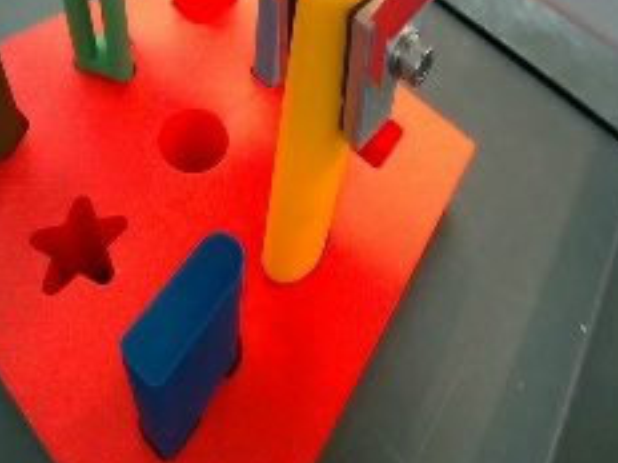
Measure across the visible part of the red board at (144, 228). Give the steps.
Real size ≈ 17.4 cm
Opposite edges: (12, 160), (371, 347)
Apparent size = √((371 - 12)² + (347 - 160)²) = 405 px
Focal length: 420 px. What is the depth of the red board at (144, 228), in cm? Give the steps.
Distance from the camera = focal length · real size / apparent size = 420 · 17.4 / 405 = 18.0 cm
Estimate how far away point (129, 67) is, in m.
0.227
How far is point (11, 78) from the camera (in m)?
0.216
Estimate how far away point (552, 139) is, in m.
0.354
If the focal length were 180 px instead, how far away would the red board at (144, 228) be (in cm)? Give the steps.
Distance from the camera = focal length · real size / apparent size = 180 · 17.4 / 405 = 7.7 cm
